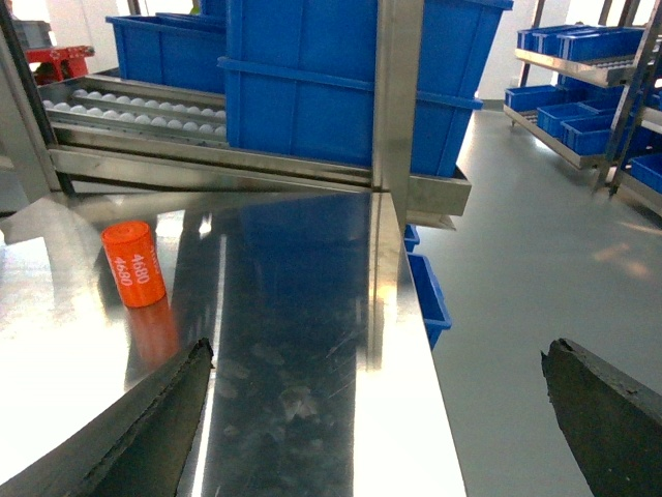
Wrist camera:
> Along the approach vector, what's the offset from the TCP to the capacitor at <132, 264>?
Approximately 28.0 cm
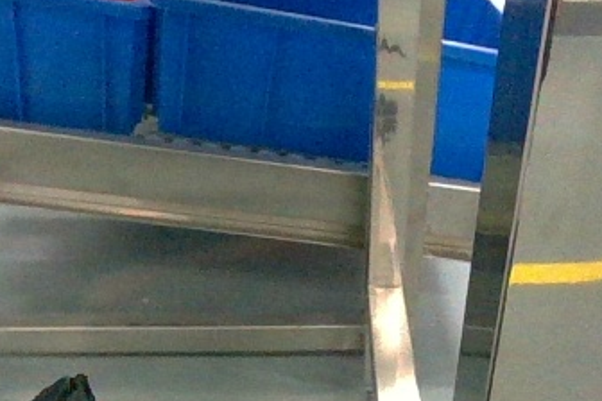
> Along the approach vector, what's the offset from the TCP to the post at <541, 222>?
Approximately 8.5 cm
